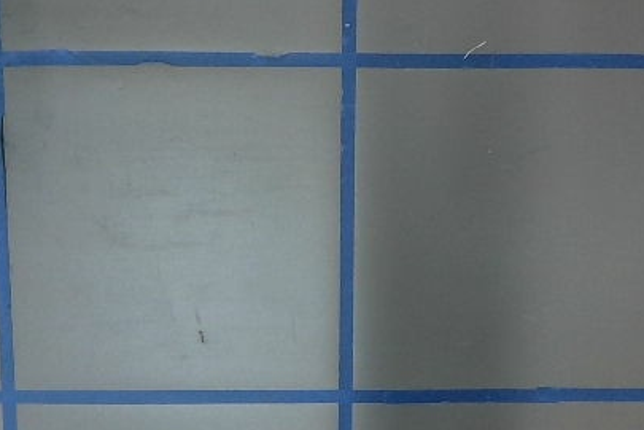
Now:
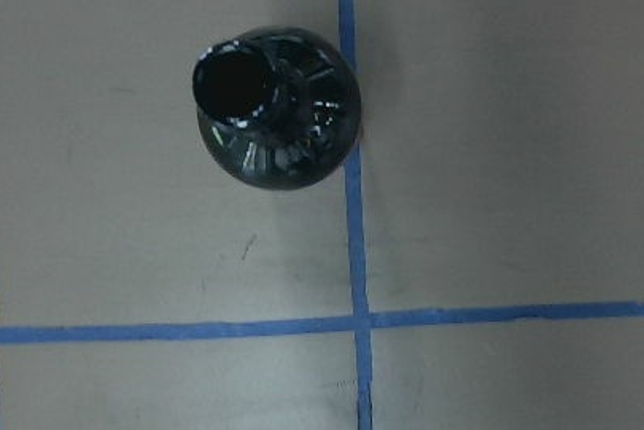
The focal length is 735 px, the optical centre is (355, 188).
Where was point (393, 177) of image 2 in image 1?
out of view
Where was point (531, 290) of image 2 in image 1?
[156, 37]
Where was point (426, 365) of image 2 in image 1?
[56, 104]
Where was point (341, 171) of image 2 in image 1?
out of view
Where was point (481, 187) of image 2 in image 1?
out of view
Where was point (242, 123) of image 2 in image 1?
out of view
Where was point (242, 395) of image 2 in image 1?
out of view
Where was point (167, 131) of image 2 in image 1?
out of view
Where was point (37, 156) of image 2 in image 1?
out of view
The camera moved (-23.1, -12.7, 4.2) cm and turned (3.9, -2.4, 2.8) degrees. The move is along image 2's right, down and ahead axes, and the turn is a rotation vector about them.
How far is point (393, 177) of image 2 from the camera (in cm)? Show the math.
In image 1: out of view, so can't triangulate
Depth ≈ 46.9 cm
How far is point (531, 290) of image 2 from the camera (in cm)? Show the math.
In image 1: (156, 37)
Lens distortion: small
With the camera's turn undone = (156, 37) rotated by (-3.9, 2.4, -2.8) degrees = (185, 99)
Parallax in x = 185 - 531 = -346 px
Pixels from centre = 185 - 355 = -170 px
Depth = (focal length × move right - pixels from centre × move ahead) / parallax = (735 × (-23.1) - (-170) × 4.2) / (-346) = (-16978.5 - (-714)) / (-346) = -16264.5 / (-346) = 47.0 cm
